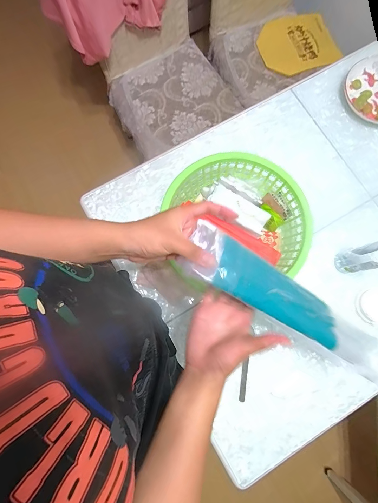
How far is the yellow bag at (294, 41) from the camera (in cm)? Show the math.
Opposite edges: (260, 55), (330, 34)
Real size ≈ 31.1 cm
Size in the image = sqrt((330 - 260)^2 + (55 - 34)^2) = 73 px
Focal length ≈ 260 px
Distance from the camera = focal length * real size / size in the image = 260 * 31.1 / 73 = 110.8 cm
